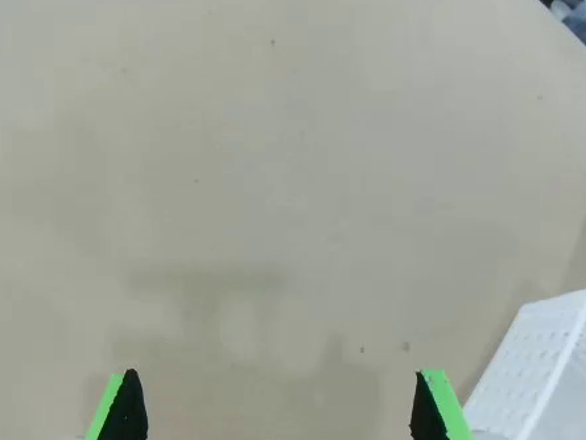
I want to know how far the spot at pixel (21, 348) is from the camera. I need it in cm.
21.7 cm
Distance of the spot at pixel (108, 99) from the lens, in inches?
9.9 in
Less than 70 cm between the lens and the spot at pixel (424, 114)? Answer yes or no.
yes
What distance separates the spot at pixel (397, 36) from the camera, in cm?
29.7 cm
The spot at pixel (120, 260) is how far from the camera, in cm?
23.7 cm
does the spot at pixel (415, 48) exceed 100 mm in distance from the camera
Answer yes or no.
yes
